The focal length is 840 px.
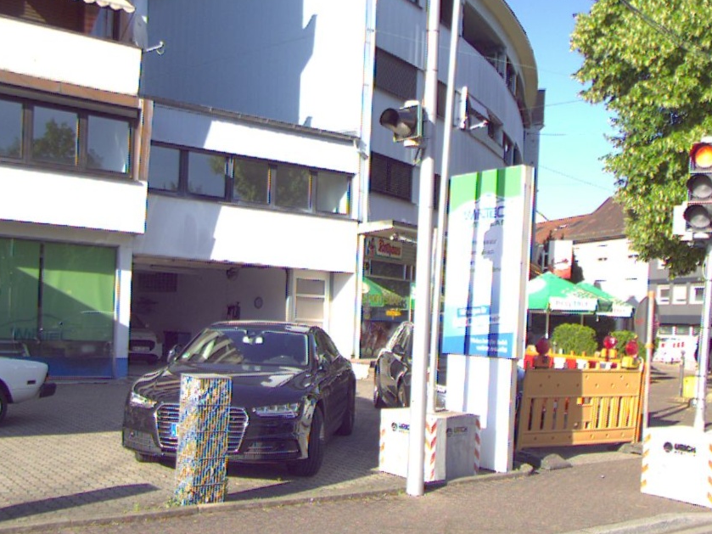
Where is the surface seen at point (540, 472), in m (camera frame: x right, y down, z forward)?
(1.83, 1.98, 8.47)

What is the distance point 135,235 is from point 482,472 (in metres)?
11.9

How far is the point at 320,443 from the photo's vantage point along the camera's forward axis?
9.54m

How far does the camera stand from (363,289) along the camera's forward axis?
73.5 feet

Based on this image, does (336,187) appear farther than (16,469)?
Yes

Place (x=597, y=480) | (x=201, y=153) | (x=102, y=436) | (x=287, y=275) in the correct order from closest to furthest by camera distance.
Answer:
(x=597, y=480) < (x=102, y=436) < (x=287, y=275) < (x=201, y=153)

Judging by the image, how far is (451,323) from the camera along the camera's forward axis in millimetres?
9267

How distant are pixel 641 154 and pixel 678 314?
53.7 m

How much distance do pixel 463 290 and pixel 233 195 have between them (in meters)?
11.6

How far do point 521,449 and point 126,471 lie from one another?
14.8 feet

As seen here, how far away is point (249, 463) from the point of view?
26.4 feet

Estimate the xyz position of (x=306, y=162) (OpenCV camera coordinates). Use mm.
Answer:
(-1276, -2496, 21101)

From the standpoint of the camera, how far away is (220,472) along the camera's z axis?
25.1 feet

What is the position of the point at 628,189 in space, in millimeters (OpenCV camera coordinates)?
(5603, -1509, 18319)

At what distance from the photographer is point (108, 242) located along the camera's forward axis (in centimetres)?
1780

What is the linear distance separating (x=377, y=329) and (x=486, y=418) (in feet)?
46.2

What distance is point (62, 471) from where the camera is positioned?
7189mm

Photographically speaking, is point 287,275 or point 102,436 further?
point 287,275

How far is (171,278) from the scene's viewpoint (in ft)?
85.5

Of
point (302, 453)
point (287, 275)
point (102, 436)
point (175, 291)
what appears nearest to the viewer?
point (302, 453)

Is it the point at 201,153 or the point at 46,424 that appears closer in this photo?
the point at 46,424

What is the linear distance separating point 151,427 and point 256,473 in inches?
44.7

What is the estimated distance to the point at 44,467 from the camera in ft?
24.0
